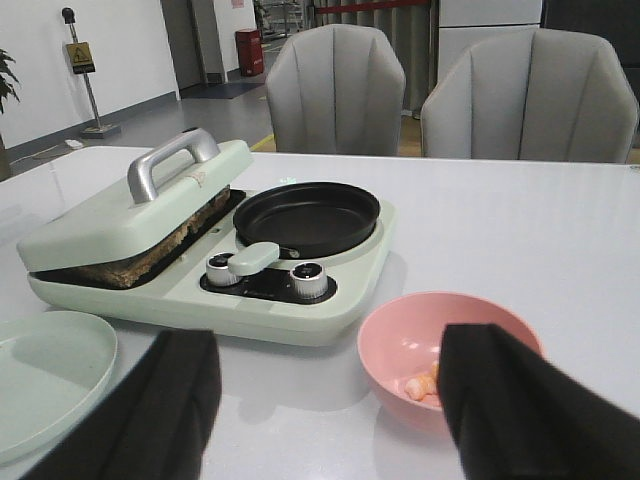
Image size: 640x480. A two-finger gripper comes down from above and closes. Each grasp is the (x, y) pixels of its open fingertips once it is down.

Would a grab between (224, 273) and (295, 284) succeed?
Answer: Yes

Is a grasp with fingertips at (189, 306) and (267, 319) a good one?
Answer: No

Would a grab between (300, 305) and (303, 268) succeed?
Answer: Yes

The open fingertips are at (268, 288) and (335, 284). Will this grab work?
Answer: No

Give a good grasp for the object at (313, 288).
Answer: [[283, 306], [334, 269]]

